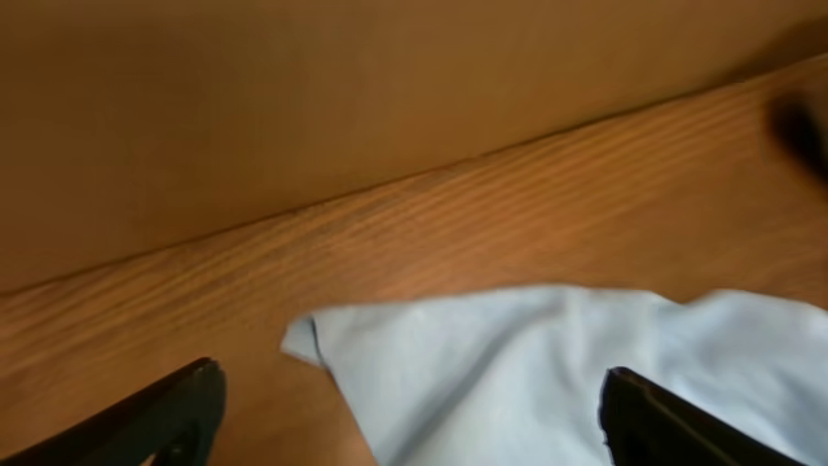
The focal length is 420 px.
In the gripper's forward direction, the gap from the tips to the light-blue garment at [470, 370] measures 0.115m.
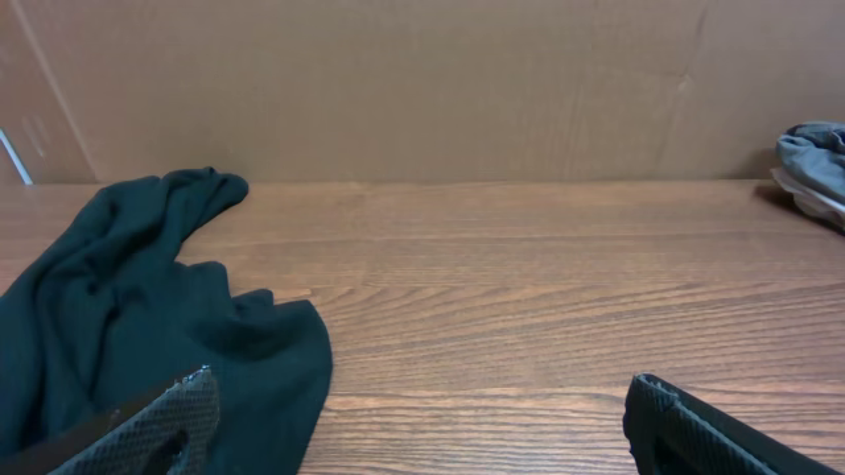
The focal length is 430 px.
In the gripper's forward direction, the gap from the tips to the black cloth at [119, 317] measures 0.185m.
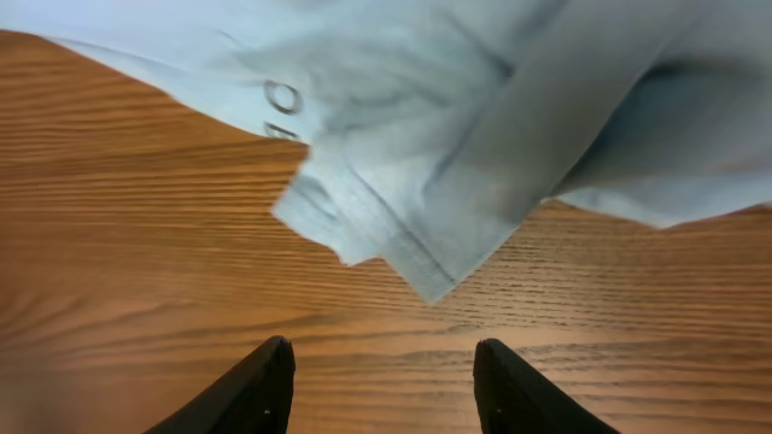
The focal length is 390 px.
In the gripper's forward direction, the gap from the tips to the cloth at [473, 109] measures 0.079m.
